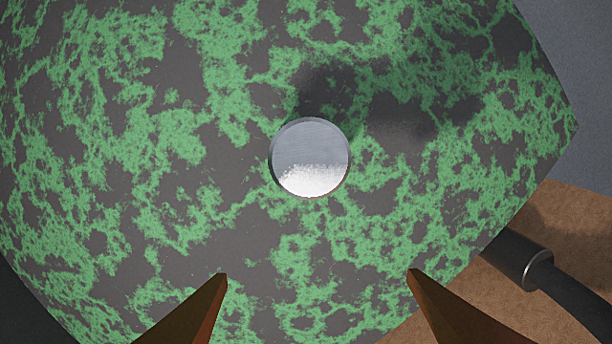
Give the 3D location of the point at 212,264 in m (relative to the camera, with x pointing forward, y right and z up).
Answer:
(0.385, -0.128, -0.127)

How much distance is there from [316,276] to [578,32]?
2.188 m

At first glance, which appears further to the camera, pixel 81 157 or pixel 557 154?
pixel 557 154

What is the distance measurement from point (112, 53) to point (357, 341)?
564 mm

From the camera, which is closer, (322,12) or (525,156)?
(322,12)

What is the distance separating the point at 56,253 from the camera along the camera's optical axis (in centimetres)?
36.8

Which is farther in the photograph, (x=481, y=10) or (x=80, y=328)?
(x=80, y=328)

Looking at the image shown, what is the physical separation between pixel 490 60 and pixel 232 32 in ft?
1.178

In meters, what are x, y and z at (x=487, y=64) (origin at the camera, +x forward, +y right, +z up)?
(0.359, 0.262, 0.156)

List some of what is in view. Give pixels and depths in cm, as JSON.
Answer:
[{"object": "can", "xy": [309, 158], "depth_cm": 25.6}]

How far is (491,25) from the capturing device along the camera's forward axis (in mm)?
348

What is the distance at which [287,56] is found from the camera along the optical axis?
0.344 meters

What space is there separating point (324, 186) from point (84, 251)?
398 mm

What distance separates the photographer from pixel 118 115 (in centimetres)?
34.1

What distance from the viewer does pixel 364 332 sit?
421mm

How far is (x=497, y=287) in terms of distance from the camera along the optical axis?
52.2 cm

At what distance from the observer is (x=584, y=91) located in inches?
50.29

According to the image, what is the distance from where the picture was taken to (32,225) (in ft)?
1.172
